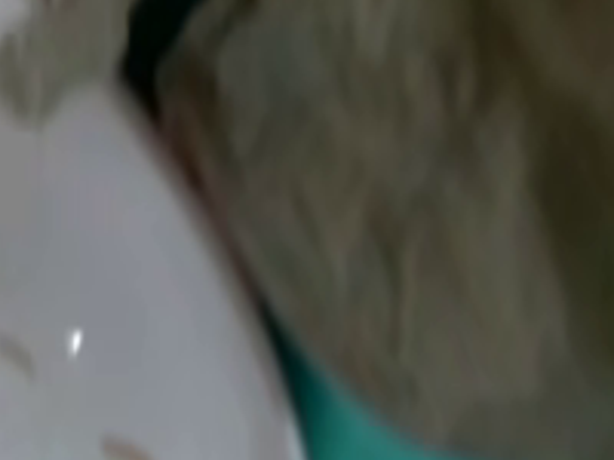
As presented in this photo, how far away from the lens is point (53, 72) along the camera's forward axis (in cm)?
8.2

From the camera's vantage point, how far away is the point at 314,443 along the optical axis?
0.369 ft

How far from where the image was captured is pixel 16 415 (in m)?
0.110

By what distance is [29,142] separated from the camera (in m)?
0.090

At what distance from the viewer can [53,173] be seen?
9.1 centimetres
